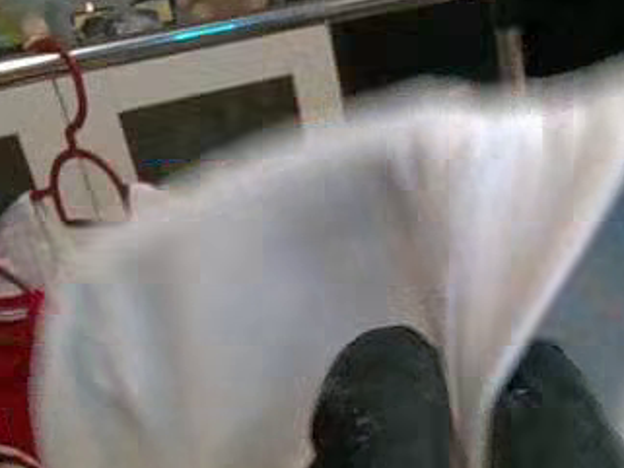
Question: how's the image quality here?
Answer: Blurry and low-res, with visible compression artifacts

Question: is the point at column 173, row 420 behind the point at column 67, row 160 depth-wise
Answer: No

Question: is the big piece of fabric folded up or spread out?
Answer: It's spread out loosely, with some drooping folds toward the right.

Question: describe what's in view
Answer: A large white cloth is stretched across the view in front of two dark gripper fingers, with a red hanger at the left and pale cabinet doors with dark panels behind.

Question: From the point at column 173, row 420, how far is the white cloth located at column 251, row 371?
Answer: 0.017 m

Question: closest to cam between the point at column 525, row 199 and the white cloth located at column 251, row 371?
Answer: The point at column 525, row 199

